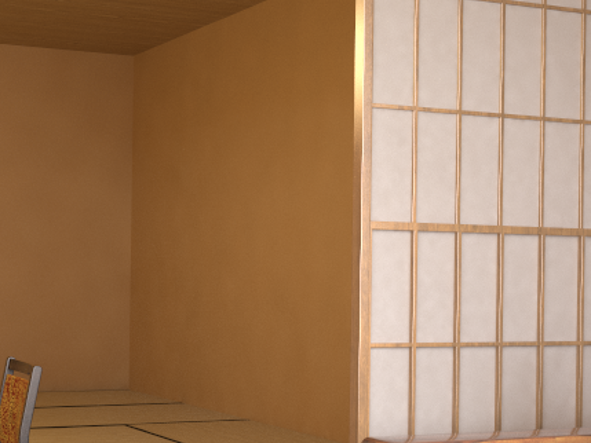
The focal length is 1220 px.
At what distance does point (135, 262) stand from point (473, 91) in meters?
4.95

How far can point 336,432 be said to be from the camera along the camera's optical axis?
647 cm

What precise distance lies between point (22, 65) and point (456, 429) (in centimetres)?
625

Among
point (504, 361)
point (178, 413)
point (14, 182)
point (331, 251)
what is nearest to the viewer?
point (504, 361)

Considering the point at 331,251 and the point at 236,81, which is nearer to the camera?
the point at 331,251

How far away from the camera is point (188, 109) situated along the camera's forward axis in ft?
27.0

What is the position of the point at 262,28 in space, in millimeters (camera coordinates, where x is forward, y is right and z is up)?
(7349, -203, 1150)

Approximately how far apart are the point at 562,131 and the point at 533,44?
40 cm

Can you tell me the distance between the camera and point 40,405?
778cm

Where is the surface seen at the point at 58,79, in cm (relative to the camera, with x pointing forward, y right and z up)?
(882, -172, 104)

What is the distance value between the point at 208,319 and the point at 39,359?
1.57 metres

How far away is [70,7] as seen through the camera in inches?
293

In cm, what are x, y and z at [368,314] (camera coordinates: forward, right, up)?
(301, 18, -23)

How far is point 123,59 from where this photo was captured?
9.08 m

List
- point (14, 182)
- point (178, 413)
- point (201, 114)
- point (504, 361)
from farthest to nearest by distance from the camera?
point (14, 182)
point (201, 114)
point (178, 413)
point (504, 361)

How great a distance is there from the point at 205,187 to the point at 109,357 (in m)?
1.76

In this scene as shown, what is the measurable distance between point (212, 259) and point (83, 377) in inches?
66.5

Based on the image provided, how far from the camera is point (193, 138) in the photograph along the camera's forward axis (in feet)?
26.7

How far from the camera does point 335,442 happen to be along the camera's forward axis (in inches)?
253

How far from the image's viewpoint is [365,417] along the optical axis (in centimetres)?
300

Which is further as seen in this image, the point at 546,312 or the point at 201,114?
the point at 201,114

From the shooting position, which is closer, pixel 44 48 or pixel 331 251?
pixel 331 251

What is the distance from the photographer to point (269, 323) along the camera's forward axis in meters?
7.15
